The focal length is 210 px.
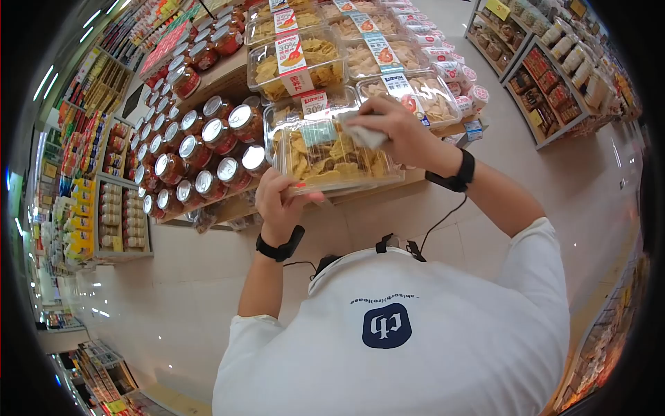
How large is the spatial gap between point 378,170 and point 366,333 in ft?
0.915

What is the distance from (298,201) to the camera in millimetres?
329

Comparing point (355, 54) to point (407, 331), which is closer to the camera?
point (407, 331)

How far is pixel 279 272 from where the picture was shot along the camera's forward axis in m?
0.378

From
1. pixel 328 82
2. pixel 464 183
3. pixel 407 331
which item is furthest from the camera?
pixel 328 82

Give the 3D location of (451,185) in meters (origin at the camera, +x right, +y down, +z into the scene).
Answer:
(0.187, -0.033, 0.296)

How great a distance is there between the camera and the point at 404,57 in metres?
0.614

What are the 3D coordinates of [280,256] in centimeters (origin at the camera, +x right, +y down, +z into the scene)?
(-9.3, 8.9, 36.5)

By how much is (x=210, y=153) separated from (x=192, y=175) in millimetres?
157

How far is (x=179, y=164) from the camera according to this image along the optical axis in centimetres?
64.9

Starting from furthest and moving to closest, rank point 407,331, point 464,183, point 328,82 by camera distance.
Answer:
point 328,82
point 464,183
point 407,331

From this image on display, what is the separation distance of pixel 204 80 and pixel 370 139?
2.308 ft

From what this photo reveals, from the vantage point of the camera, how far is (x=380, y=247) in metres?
0.503

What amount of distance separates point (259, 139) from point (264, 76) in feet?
0.709

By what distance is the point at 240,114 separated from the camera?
0.571 meters

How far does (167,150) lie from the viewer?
662 millimetres

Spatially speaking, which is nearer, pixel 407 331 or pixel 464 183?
pixel 407 331

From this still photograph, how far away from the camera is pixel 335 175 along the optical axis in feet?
1.120

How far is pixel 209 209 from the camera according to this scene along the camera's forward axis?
1110 mm

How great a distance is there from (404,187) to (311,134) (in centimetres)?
113.7

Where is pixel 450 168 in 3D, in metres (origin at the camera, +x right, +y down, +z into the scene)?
(0.174, -0.056, 0.275)

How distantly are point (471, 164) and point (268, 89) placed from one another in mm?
593
